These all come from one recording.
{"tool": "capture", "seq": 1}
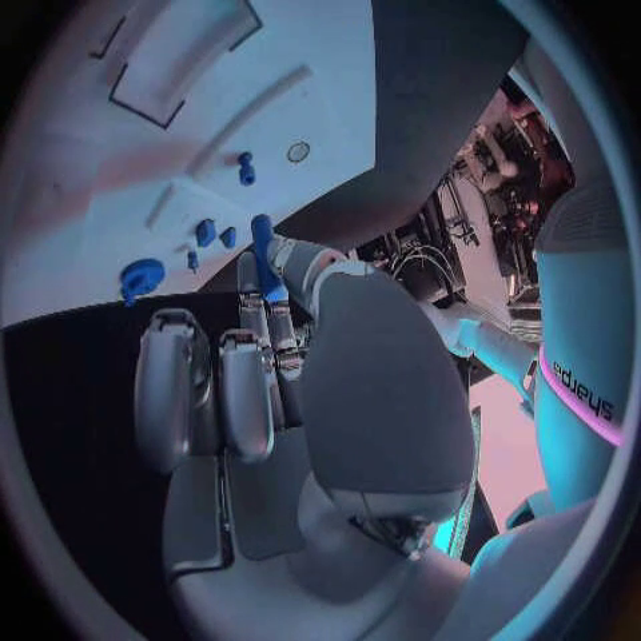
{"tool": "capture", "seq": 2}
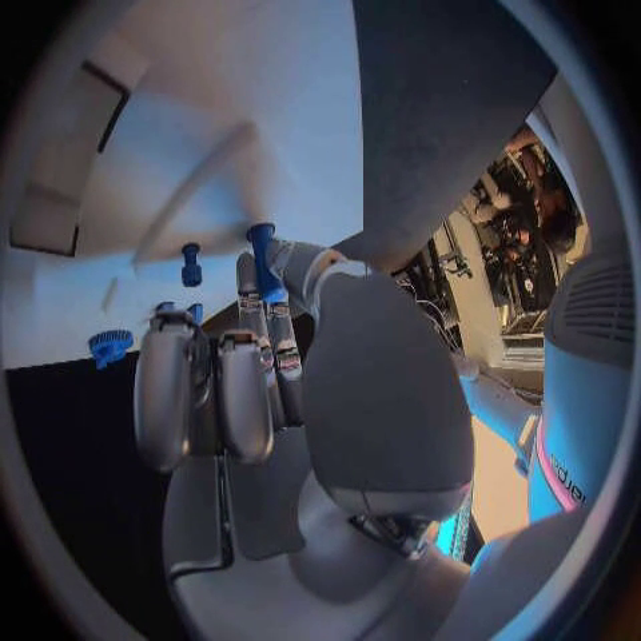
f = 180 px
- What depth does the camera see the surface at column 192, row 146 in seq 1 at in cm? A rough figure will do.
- 9 cm
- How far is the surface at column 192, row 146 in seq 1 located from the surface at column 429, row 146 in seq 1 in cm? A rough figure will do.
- 31 cm
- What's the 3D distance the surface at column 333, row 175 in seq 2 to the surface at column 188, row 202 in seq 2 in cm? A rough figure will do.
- 9 cm
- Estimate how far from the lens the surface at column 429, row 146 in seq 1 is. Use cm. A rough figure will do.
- 19 cm
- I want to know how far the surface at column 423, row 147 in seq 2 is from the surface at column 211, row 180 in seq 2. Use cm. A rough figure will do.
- 16 cm
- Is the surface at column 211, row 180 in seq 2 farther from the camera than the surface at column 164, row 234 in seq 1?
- No
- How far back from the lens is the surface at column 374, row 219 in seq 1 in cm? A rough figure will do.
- 44 cm
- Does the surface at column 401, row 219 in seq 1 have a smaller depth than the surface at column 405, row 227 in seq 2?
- No
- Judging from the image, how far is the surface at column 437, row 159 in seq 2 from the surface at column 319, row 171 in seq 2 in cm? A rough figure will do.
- 12 cm
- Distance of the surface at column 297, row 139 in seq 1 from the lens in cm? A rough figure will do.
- 13 cm
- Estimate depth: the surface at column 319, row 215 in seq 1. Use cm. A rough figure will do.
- 31 cm
